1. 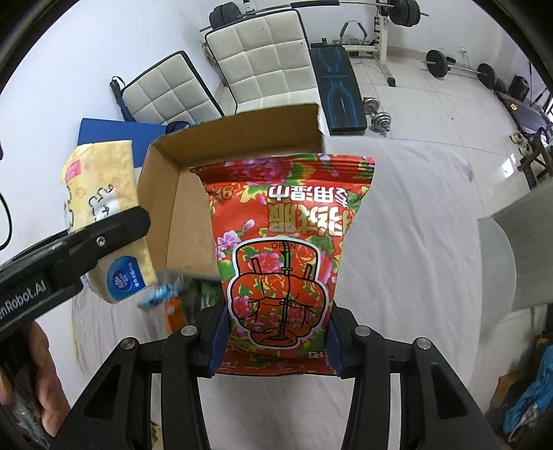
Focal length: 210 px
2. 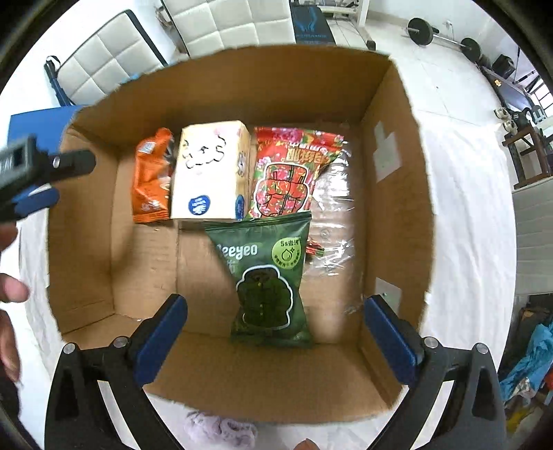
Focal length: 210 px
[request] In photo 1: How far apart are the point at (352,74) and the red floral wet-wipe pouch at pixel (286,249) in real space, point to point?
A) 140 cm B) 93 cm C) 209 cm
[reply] A
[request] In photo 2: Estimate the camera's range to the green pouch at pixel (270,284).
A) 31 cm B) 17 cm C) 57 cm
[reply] B
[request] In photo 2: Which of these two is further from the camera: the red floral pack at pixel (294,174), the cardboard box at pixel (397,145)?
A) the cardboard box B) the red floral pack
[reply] B
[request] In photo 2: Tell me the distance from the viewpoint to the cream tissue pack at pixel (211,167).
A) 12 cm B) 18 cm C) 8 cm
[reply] B
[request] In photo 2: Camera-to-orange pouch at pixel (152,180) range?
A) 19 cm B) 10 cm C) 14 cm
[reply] A
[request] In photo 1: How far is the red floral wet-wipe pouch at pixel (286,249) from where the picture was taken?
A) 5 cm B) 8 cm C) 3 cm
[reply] B
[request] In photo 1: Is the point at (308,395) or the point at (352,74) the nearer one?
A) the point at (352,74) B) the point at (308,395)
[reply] B
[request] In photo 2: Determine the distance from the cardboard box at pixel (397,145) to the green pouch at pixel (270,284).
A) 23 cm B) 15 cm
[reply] B
